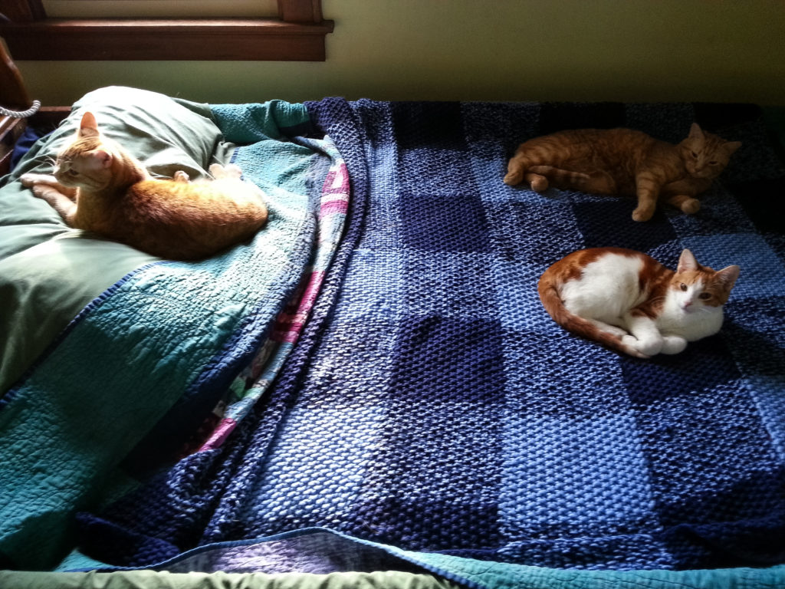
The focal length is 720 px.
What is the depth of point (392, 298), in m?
1.389
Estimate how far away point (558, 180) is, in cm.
165.4
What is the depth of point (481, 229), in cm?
154.0
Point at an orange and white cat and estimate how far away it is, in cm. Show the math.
Location: (147, 199)
Opposite edges: (22, 176), (260, 228)
Size in pixels = sqrt((260 - 22)^2 + (228 - 176)^2) = 244 px
True size ≈ 46.0 cm
Depth = focal length * true size / size in pixels = 720 * 46.0 / 244 = 135.7 cm
